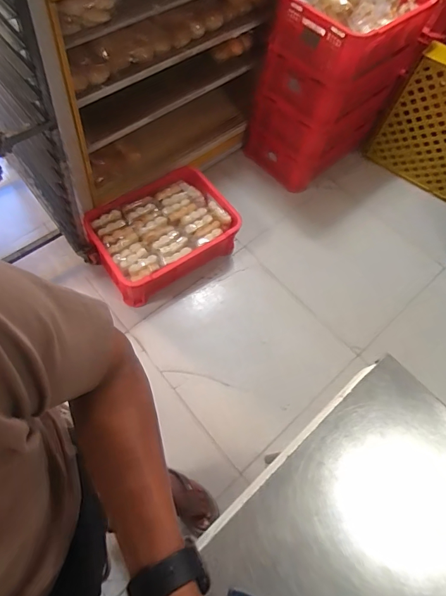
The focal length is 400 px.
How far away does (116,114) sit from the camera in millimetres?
1272

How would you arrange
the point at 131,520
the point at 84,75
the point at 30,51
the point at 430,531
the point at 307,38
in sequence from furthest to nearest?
the point at 307,38 → the point at 84,75 → the point at 30,51 → the point at 430,531 → the point at 131,520

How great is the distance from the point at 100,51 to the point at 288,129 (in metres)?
0.780

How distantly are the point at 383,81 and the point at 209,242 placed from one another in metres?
0.942

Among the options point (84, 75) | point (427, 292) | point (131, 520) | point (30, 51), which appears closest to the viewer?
point (131, 520)

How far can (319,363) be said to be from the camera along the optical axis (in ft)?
4.745

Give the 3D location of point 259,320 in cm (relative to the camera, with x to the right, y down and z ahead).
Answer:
(13.0, 7.4, 152.8)

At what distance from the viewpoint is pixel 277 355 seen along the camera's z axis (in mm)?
1476

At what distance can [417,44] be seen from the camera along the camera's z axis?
1.525 m

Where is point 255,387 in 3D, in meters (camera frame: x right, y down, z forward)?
(0.106, 0.297, 1.427)

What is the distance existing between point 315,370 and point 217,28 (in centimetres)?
126.1

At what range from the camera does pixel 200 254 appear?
57.02 inches

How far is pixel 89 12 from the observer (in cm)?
95.1

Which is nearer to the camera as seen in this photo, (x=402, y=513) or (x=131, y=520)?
(x=131, y=520)

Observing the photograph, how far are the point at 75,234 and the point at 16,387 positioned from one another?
50.00 inches

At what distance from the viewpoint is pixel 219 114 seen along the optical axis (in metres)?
1.631

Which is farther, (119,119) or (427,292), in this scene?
(427,292)

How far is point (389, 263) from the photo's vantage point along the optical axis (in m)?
1.747

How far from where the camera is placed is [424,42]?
154.9cm

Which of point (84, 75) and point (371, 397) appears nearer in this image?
point (371, 397)

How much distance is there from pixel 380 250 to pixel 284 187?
1.626 ft

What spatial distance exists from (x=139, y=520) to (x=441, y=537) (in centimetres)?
51.7

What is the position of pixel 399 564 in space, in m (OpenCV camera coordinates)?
(0.241, 0.365, 0.625)
